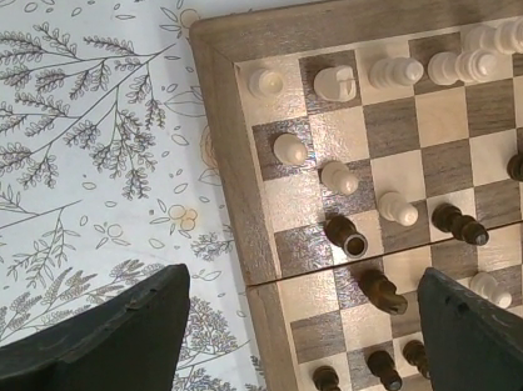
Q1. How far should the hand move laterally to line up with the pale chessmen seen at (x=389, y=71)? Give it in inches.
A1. right: 1.7 in

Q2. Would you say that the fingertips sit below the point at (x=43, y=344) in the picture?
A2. no

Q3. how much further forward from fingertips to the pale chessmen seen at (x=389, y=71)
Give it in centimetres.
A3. 13.7 cm

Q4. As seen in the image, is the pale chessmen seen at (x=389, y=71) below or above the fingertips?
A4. above

